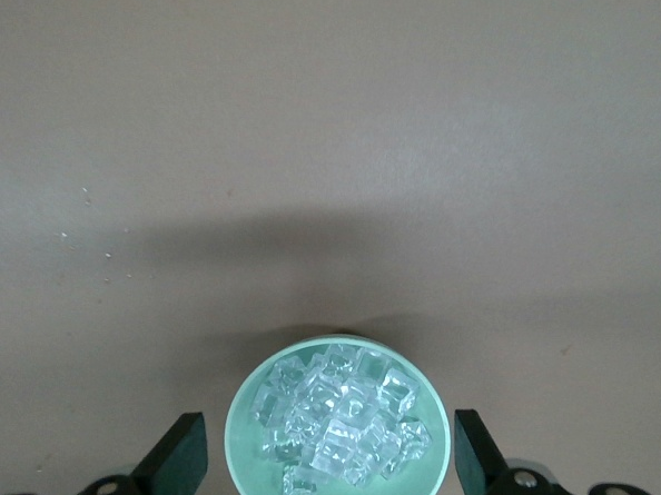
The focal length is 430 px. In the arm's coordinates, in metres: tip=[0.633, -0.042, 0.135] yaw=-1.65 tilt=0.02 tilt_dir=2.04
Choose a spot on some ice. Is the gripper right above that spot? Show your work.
Ice: at (339, 424)
Going straight down, the gripper lands at: (344, 324)
Error right in the image ≈ -0.003 m
Error up in the image ≈ -0.059 m
Image right, in the arm's axes = (cos(yaw), sin(yaw)) = (cos(-1.65), sin(-1.65)) = (-0.079, -0.997)
Image up, in the arm's axes = (-sin(yaw), cos(yaw)) = (0.997, -0.079)
Move = error right * image right + error up * image up = -0.003 * (-0.079, -0.997) + (-0.059) * (0.997, -0.079) = (-0.059, 0.008) m
Target = tip + move = (0.633, -0.042) + (-0.059, 0.008) = (0.574, -0.034) m
Length of the move = sqrt((-0.059)^2 + 0.008^2) = 0.060 m
Lined up (within 0.02 m)? 0.060 >= 0.02, so no
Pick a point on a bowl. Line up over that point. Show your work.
Bowl: at (250, 462)
Going straight down, the gripper lands at: (344, 324)
Error right in the image ≈ -0.060 m
Error up in the image ≈ -0.079 m
Image right, in the arm's axes = (cos(yaw), sin(yaw)) = (cos(-1.65), sin(-1.65)) = (-0.079, -0.997)
Image up, in the arm's axes = (-sin(yaw), cos(yaw)) = (0.997, -0.079)
Move = error right * image right + error up * image up = -0.060 * (-0.079, -0.997) + (-0.079) * (0.997, -0.079) = (-0.074, 0.066) m
Target = tip + move = (0.633, -0.042) + (-0.074, 0.066) = (0.559, 0.024) m
Length of the move = sqrt((-0.074)^2 + 0.066^2) = 0.099 m
Lined up to begin with (within 0.02 m)? 0.099 >= 0.02, so no
